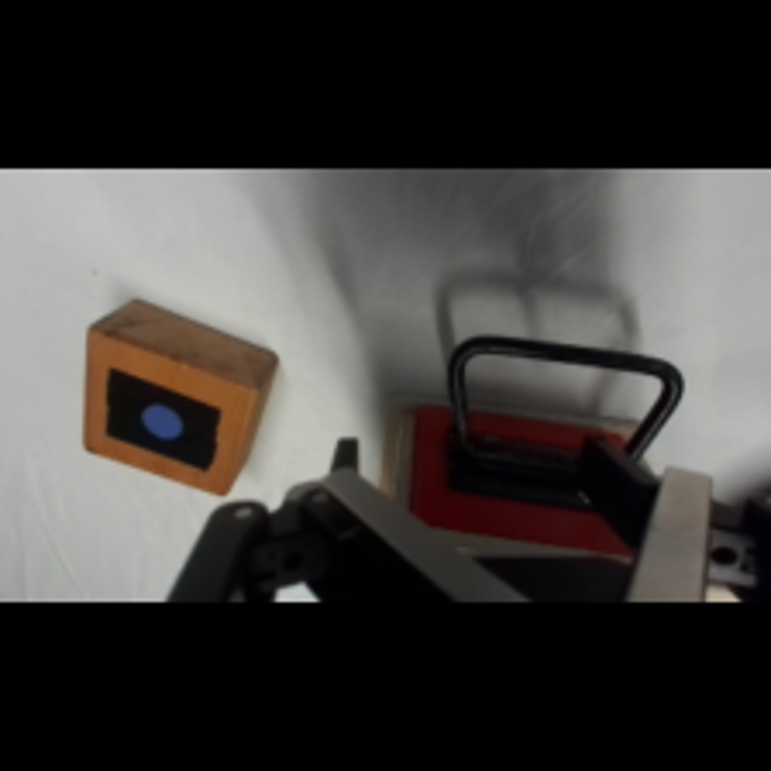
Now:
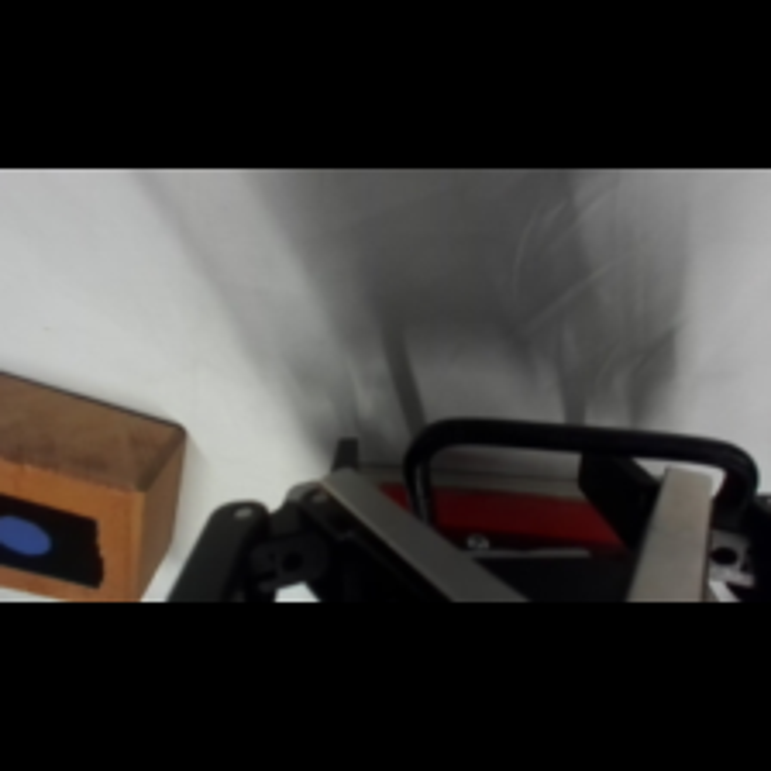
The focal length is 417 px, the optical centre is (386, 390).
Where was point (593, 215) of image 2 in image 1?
[582, 211]
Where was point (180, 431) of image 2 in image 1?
[275, 359]
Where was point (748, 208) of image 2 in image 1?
[685, 211]
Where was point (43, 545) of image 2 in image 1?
[176, 430]
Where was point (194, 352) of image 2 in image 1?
[297, 297]
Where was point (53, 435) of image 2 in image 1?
[196, 348]
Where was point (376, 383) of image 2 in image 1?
[424, 327]
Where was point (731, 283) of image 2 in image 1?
[676, 263]
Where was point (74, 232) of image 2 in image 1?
[232, 206]
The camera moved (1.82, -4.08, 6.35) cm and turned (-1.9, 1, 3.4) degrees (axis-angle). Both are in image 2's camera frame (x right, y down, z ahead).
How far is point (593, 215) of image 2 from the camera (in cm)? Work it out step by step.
Match in image 1: (582, 211)
Lens distortion: small
With the camera's turn undone = (582, 211) rotated by (1.9, -1, -3.4) degrees = (565, 185)
Parallax in y = 185 - 215 = -30 px
Pixels from centre = 185 - 390 = -205 px
Depth = (focal length · move down - pixels from centre · move ahead) / parallax = (417 · (-4.08) - (-205) · 6.35) / (-30) = (-1701.36 - (-1301.75)) / (-30) = -399.61 / (-30) = 13.3 cm
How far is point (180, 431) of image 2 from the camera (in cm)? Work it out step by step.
Match in image 1: (275, 359)
Lens distortion: small
With the camera's turn undone = (275, 359) rotated by (1.9, -1, -3.4) degrees = (265, 352)
Parallax in x = 265 - 180 = 85 px
Pixels from centre = 265 - 386 = -121 px
Depth = (focal length · move right - pixels from centre · move ahead) / parallax = (417 · 1.82 - (-121) · 6.35) / 85 = (758.94 - (-768.35)) / 85 = 1527.29 / 85 = 18.0 cm
